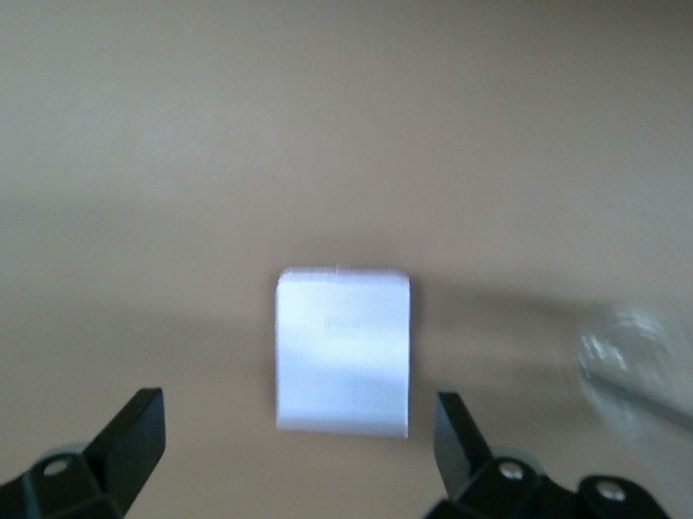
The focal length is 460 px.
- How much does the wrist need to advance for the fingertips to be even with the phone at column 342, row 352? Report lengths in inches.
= 4
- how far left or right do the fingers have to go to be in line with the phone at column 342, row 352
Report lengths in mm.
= 17 right
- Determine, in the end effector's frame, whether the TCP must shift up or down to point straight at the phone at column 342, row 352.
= down
